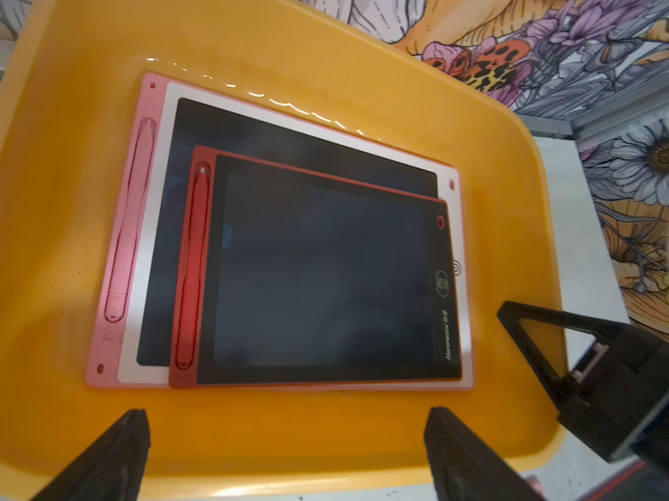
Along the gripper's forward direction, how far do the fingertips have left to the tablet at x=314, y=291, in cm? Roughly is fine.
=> 13cm more.
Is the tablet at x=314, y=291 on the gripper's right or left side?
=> I'm going with right.
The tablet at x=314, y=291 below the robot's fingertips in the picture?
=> No.
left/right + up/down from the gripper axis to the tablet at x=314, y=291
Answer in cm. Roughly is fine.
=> Shift 2cm right and 4cm down.
